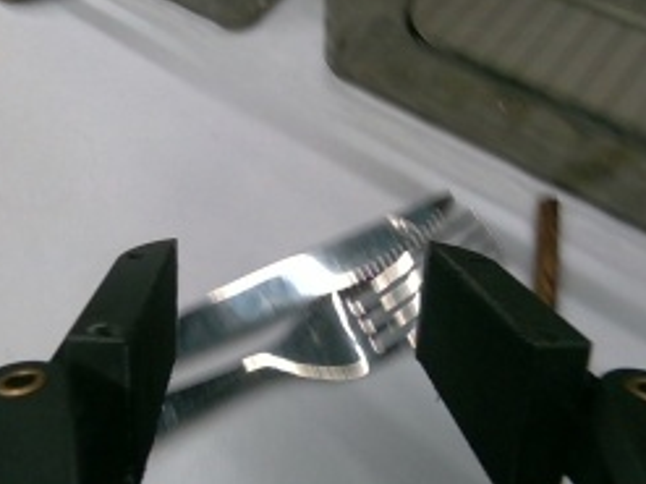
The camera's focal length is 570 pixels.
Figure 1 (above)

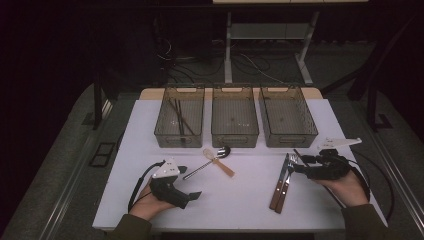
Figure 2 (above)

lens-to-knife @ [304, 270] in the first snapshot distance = 6.8 inches
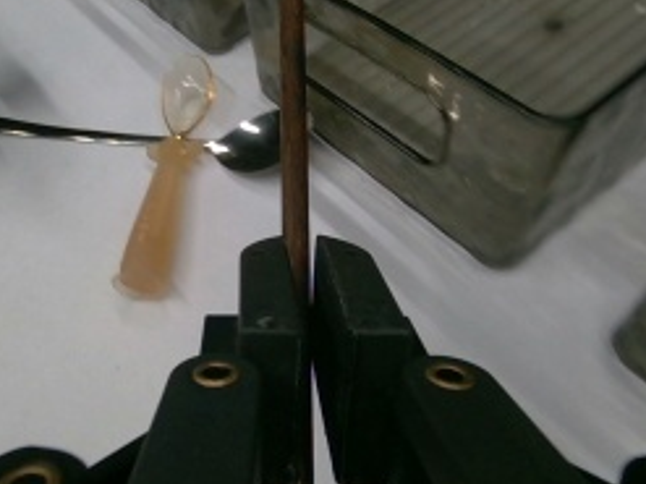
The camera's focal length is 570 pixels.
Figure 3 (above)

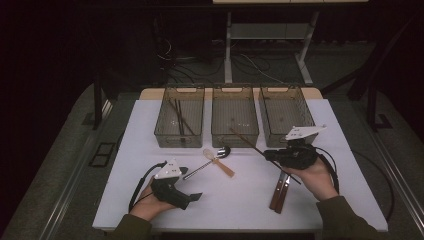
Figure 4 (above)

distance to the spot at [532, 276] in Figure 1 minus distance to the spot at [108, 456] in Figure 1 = 4.1 inches
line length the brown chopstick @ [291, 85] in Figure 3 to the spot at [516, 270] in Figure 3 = 5.3 inches
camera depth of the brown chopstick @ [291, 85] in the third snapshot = 4.6 inches
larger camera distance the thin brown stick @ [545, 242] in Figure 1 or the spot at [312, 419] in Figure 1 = the thin brown stick @ [545, 242] in Figure 1
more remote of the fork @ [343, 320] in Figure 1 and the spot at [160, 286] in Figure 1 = the fork @ [343, 320] in Figure 1
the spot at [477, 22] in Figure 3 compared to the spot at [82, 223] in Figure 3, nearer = the spot at [82, 223] in Figure 3
